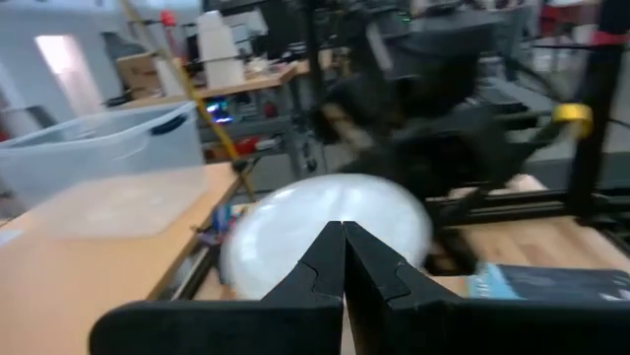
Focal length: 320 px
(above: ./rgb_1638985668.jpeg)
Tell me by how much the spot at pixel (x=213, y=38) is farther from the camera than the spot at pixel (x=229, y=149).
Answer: 115.7 centimetres.
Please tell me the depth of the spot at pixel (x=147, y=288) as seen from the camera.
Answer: 60.4 centimetres.
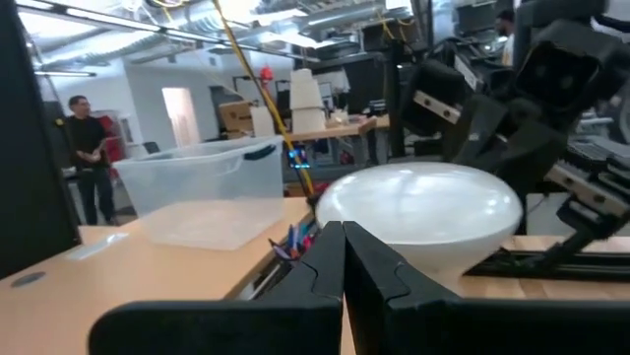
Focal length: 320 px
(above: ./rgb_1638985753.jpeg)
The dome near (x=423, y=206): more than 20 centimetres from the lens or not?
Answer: No.
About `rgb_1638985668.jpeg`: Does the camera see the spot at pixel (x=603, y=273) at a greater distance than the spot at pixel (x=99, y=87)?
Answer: No.
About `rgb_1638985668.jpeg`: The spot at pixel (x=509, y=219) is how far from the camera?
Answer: 62.8 centimetres.
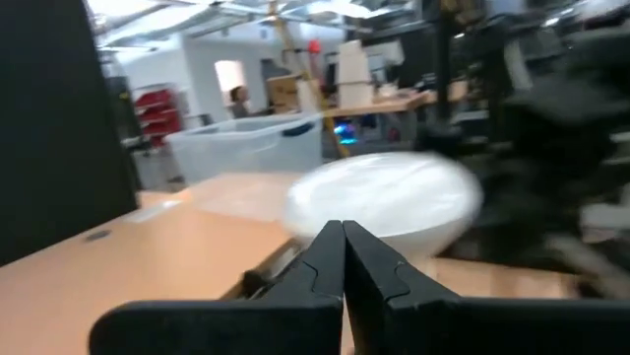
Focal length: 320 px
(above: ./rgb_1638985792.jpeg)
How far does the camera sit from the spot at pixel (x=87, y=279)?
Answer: 72.2 centimetres.
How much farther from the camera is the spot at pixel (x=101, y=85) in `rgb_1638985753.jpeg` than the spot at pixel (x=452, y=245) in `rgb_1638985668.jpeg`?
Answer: 477.3 centimetres.
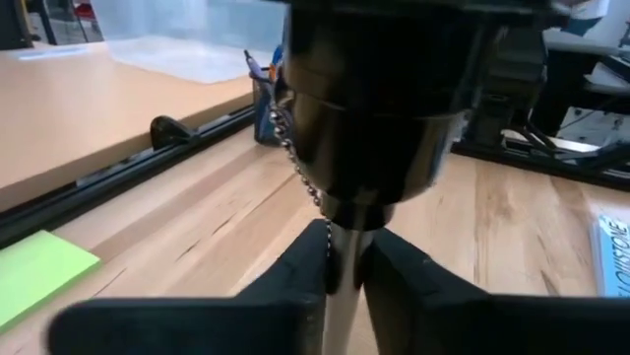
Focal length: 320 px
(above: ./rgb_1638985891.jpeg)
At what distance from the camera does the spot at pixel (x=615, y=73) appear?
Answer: 83.5 centimetres.
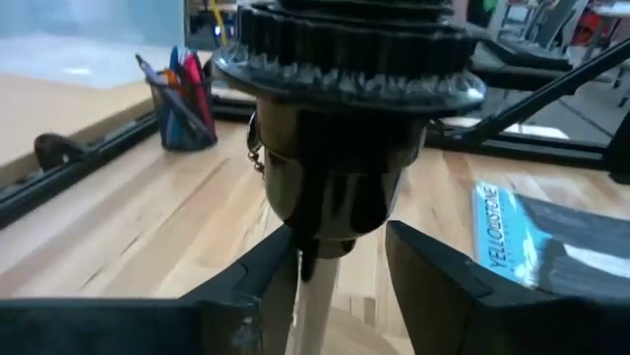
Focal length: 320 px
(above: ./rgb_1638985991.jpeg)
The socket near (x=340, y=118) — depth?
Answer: 6.7 centimetres.
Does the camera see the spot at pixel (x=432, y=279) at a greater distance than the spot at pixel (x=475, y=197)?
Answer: No.
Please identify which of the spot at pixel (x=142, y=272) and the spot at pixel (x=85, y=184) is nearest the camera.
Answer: The spot at pixel (x=142, y=272).
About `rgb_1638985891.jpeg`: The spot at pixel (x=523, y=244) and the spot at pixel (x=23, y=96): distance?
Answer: 76.8 centimetres.
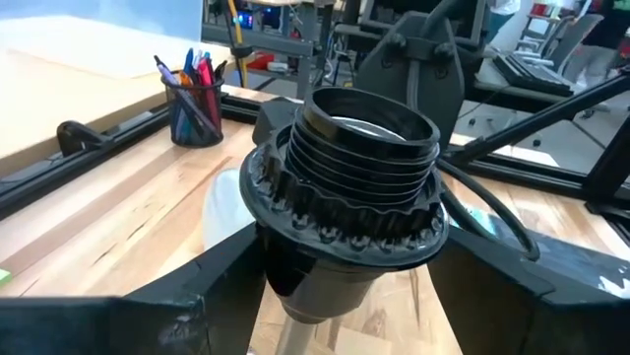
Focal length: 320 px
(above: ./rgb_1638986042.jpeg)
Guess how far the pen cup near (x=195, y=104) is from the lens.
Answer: 46.4 centimetres.
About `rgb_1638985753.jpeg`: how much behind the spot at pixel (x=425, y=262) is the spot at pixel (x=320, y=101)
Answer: 222.1 centimetres.
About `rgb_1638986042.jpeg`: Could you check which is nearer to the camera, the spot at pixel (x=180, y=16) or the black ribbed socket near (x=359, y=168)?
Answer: The black ribbed socket near (x=359, y=168).
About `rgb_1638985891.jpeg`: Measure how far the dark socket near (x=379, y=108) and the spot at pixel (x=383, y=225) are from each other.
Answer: 3.2 centimetres.
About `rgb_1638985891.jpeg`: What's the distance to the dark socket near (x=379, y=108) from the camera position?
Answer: 5.7 centimetres.
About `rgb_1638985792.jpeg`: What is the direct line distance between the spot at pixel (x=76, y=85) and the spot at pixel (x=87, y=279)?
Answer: 60.7 centimetres.
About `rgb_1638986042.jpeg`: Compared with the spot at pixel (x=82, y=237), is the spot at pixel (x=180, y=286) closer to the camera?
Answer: Yes.
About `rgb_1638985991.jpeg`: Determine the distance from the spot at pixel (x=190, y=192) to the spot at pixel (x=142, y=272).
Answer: 12.1 centimetres.
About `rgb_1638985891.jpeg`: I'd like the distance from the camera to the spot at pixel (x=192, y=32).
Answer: 63.0 centimetres.
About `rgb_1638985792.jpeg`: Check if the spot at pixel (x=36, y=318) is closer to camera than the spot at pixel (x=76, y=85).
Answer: Yes.
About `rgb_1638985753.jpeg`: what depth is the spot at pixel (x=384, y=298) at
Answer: 6.1 centimetres.
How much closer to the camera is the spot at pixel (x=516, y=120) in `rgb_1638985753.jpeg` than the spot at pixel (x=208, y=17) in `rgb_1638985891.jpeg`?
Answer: 37.3 centimetres.
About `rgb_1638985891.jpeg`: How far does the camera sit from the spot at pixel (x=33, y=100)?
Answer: 52.2 centimetres.
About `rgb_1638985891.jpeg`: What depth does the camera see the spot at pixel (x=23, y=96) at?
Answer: 53.8 centimetres.
